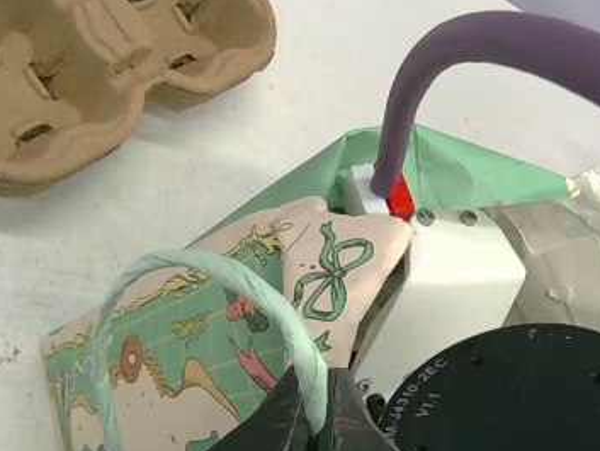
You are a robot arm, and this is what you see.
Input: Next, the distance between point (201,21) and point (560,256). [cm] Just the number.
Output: 29.2
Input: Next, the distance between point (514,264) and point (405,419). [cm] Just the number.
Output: 10.2
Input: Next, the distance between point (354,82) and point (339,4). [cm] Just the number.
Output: 6.9
